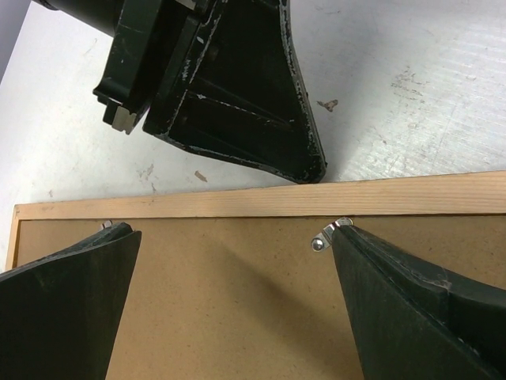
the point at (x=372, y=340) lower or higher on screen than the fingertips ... lower
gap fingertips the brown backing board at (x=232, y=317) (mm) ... 60
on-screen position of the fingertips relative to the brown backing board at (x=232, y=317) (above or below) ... above
